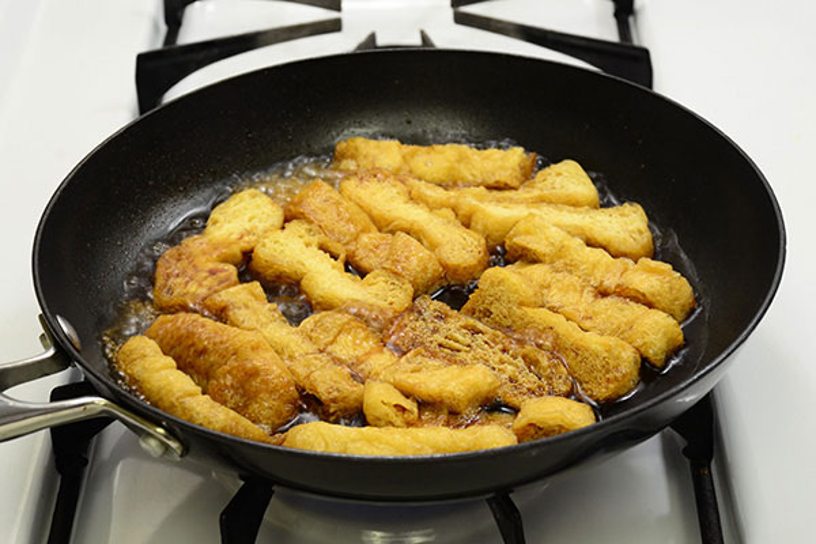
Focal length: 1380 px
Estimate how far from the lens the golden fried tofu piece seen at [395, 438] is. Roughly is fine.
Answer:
The distance between the camera and the golden fried tofu piece seen at [395, 438] comes out to 46 centimetres.
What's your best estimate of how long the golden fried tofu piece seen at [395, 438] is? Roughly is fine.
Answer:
The longest side of the golden fried tofu piece seen at [395, 438] is approximately 8 centimetres.
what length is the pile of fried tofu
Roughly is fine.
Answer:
Tip to tip, the pile of fried tofu measures about 22 centimetres.
